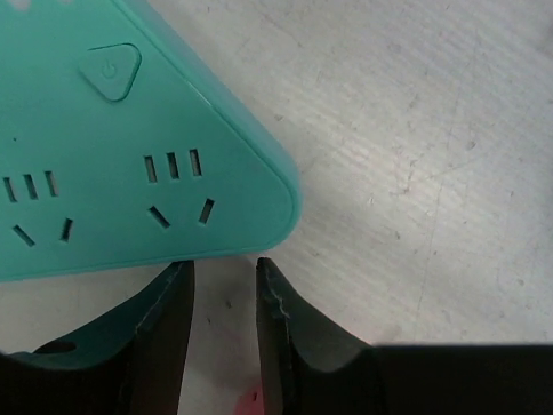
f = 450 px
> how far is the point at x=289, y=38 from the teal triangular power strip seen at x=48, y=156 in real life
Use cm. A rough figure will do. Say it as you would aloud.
Nine centimetres.
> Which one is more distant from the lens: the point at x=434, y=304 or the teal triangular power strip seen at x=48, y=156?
The point at x=434, y=304.
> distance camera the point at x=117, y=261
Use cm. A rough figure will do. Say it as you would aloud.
Thirteen centimetres.
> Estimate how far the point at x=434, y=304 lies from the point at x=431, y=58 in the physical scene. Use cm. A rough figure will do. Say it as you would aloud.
Eight centimetres.
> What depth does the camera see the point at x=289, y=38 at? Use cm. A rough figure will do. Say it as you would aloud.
Fifteen centimetres.
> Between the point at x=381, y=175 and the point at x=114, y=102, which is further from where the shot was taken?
The point at x=381, y=175.
